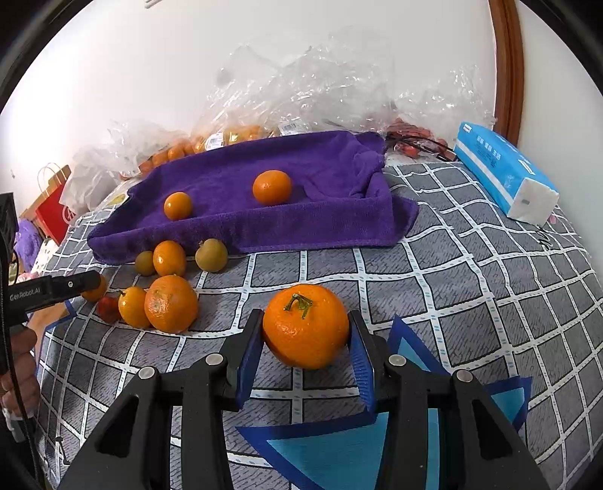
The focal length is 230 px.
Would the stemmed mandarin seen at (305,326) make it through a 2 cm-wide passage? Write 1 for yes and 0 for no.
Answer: 0
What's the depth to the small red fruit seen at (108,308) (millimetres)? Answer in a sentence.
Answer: Along the camera's viewing axis, the small red fruit seen at (108,308) is 142 mm out.
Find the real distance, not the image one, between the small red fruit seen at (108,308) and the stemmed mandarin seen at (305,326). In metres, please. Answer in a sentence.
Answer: In the real scene, the small red fruit seen at (108,308) and the stemmed mandarin seen at (305,326) are separated by 0.18 m, point to point.
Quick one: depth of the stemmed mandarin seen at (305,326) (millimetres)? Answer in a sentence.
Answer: The stemmed mandarin seen at (305,326) is at a depth of 94 mm.
